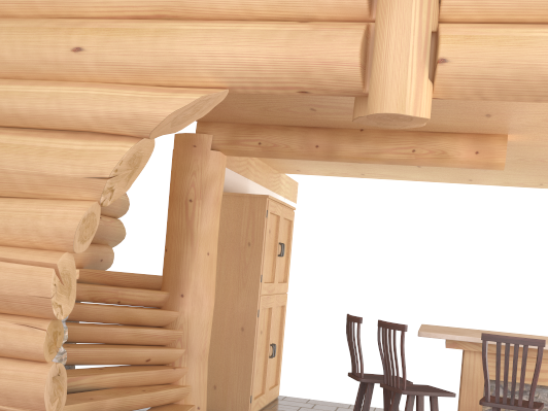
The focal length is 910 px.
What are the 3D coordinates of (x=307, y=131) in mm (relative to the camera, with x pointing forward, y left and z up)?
(9028, -318, 718)

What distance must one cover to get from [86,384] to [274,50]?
360 cm

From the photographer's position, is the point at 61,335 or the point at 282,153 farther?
the point at 282,153

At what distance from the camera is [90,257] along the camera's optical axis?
31.4 ft

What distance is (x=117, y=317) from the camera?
8.82 meters

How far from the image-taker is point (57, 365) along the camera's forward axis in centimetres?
593

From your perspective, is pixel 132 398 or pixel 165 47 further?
pixel 132 398

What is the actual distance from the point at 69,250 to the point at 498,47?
295cm

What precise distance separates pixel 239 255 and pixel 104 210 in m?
1.60

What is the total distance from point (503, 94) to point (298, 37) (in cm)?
126

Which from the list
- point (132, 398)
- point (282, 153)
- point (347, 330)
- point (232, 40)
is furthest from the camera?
point (282, 153)

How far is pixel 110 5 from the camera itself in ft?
19.7

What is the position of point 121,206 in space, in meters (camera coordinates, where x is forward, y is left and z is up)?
(10.45, 1.76, -0.01)

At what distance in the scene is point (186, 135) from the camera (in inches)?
361

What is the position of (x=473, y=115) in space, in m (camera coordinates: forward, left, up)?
(7.87, -1.65, 0.74)

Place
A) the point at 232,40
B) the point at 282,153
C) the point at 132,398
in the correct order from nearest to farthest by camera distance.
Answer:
the point at 232,40
the point at 132,398
the point at 282,153

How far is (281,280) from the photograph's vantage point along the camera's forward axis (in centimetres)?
1131

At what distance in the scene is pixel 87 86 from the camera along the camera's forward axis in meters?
5.97

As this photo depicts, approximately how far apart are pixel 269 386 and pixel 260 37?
6.17m

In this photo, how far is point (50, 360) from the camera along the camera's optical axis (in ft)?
19.4

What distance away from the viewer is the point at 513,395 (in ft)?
20.5

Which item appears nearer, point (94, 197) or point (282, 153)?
point (94, 197)

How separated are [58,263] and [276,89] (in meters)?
1.81
